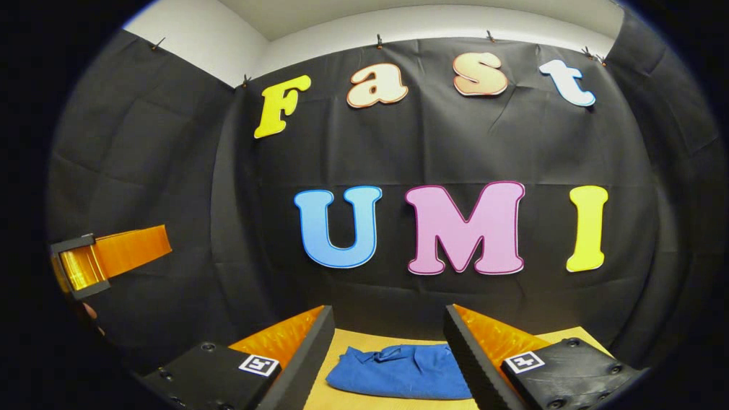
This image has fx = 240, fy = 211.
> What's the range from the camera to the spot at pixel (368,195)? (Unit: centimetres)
Roughly 74.4 centimetres.
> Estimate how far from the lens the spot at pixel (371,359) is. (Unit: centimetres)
Looks like 56.9 centimetres.
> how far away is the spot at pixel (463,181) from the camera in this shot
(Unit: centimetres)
Approximately 63.9 centimetres.
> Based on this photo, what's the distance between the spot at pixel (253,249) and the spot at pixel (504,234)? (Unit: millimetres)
Straight line: 933 millimetres.
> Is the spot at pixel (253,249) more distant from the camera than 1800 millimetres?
Nope.
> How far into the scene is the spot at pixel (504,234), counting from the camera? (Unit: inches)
The spot at pixel (504,234) sits about 22.8 inches away.
